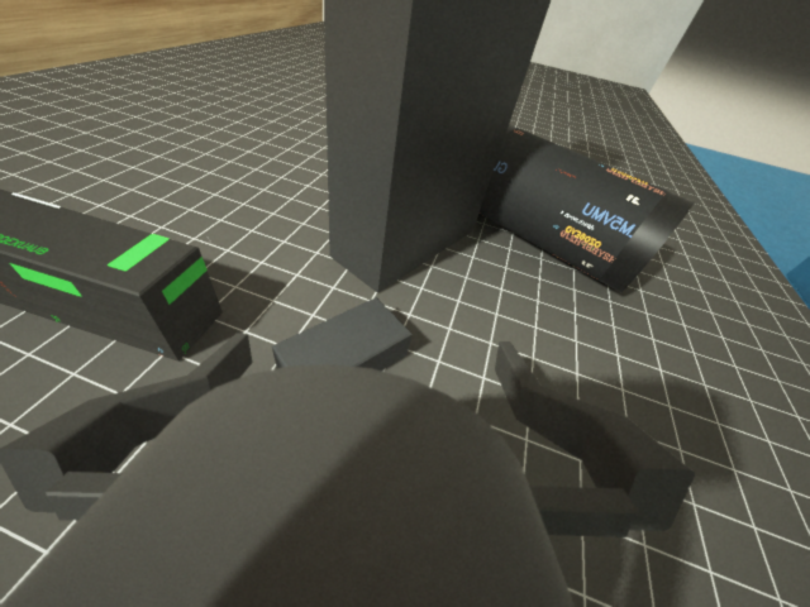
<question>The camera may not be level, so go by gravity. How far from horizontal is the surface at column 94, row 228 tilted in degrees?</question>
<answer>0</answer>
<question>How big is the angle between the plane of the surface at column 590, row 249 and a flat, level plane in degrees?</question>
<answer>84</answer>
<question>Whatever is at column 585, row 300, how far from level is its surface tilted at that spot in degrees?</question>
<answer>0</answer>
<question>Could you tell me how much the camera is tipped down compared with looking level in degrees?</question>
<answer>46</answer>
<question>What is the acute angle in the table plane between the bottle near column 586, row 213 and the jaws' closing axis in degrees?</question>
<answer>41</answer>
